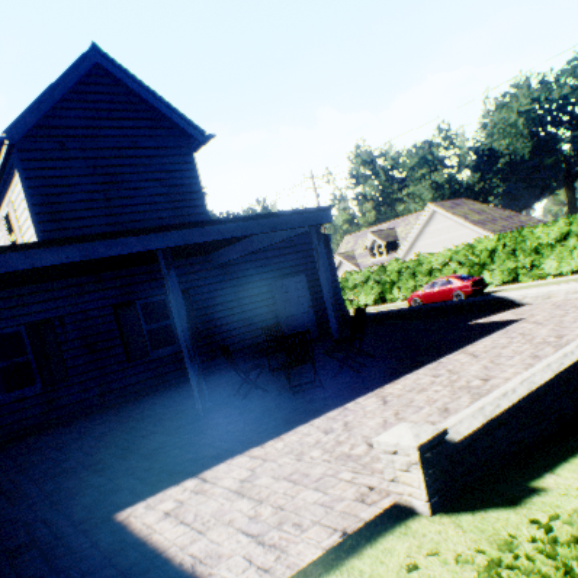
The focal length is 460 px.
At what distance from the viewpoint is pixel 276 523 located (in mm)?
3761

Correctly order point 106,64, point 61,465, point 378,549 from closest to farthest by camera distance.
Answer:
1. point 378,549
2. point 61,465
3. point 106,64

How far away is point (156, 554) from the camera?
362 centimetres

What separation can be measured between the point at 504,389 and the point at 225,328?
1042 centimetres

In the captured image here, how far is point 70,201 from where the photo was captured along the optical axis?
12.1 meters

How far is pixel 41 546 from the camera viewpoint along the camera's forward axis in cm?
416

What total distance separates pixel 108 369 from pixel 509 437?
10.1 meters

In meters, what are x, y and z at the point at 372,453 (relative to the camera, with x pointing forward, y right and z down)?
(4.89, 0.89, 1.78)

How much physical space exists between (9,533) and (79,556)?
150cm

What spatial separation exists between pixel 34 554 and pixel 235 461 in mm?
2386

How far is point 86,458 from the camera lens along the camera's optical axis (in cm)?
707

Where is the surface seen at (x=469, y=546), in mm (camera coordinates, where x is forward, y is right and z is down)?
(3266, 1299, 1864)

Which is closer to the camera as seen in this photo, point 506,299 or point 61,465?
point 61,465

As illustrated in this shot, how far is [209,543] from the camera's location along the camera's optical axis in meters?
3.62

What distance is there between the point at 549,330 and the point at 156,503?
782 centimetres

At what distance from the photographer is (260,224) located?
9552mm

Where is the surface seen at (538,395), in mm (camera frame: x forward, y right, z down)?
(5227, 2691, 1193)

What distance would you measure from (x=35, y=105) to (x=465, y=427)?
1194 cm

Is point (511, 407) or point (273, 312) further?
point (273, 312)

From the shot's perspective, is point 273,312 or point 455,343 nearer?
point 455,343

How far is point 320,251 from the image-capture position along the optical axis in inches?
431

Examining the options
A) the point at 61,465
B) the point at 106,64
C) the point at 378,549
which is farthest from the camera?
the point at 106,64

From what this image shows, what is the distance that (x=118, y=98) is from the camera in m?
13.5
